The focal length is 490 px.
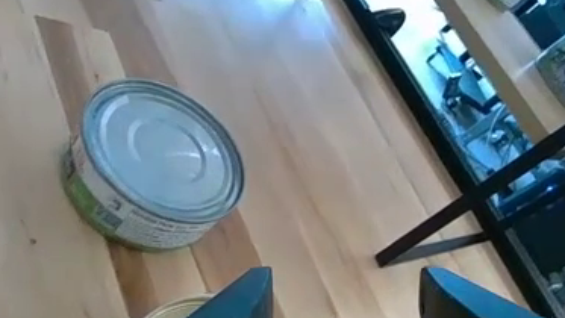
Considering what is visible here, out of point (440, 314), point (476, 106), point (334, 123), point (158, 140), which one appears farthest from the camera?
point (476, 106)

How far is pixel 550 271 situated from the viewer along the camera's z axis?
2667 mm

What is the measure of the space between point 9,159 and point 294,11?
365 mm

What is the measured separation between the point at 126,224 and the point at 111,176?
0.024 m

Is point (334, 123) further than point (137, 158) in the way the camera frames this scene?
Yes

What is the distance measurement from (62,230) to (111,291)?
0.035m

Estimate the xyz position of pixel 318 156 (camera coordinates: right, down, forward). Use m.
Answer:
(0.029, -0.001, 0.391)

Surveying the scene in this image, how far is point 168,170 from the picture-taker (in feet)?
0.779

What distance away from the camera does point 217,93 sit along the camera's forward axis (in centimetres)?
35.8

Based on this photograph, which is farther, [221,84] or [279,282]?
[221,84]

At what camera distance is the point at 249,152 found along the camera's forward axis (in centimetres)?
34.0

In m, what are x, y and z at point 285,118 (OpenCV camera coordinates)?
(0.003, -0.031, 0.395)

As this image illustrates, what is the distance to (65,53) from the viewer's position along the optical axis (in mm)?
291

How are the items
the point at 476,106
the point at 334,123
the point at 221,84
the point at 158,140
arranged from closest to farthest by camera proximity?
the point at 158,140 < the point at 221,84 < the point at 334,123 < the point at 476,106

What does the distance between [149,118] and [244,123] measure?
0.113m

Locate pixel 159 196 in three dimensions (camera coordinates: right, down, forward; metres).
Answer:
(-0.055, 0.017, 0.225)

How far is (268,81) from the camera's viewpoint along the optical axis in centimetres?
41.3

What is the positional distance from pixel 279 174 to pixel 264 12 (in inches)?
8.05

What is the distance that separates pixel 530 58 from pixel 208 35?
264mm

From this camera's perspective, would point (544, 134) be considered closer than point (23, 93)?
No

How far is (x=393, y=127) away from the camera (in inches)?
20.13

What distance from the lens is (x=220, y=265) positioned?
264mm

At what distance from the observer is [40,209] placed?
8.74 inches
